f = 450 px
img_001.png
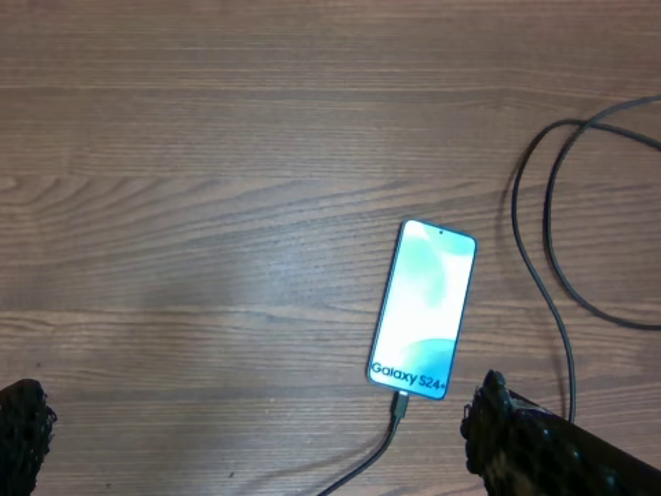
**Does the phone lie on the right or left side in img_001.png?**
Right.

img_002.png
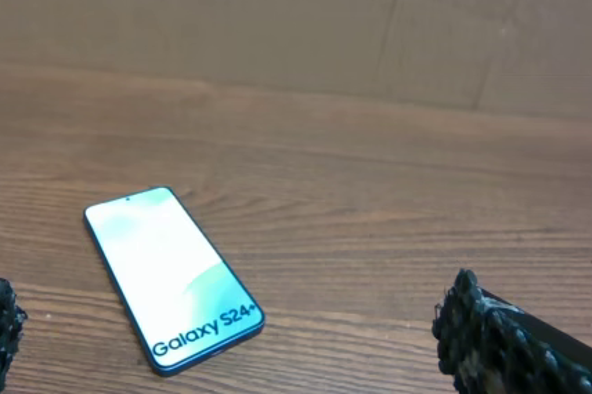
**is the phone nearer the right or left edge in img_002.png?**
Left.

